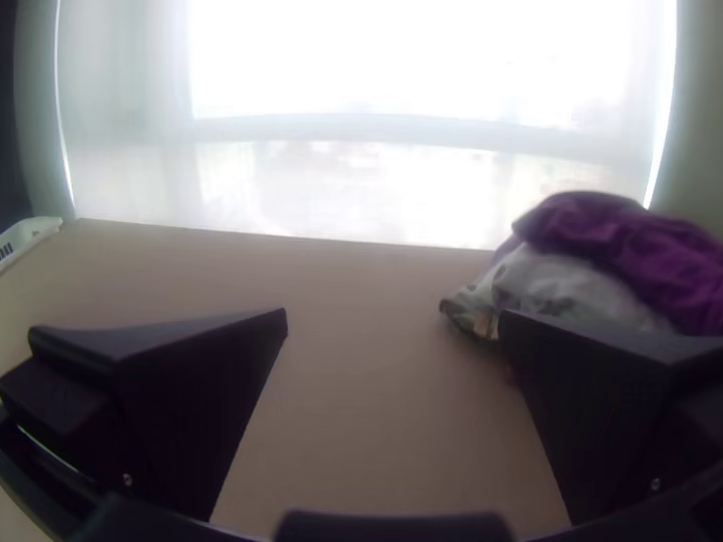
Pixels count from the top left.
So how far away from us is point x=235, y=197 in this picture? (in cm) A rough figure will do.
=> The camera is 53 centimetres from point x=235, y=197.
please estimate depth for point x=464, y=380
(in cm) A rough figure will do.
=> Point x=464, y=380 sits about 30 centimetres away.
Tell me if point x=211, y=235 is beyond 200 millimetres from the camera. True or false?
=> true
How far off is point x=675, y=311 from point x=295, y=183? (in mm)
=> That's roughly 548 millimetres.
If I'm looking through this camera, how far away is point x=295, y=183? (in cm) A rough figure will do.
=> I'd say 56 centimetres.
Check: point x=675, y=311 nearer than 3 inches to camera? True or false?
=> false
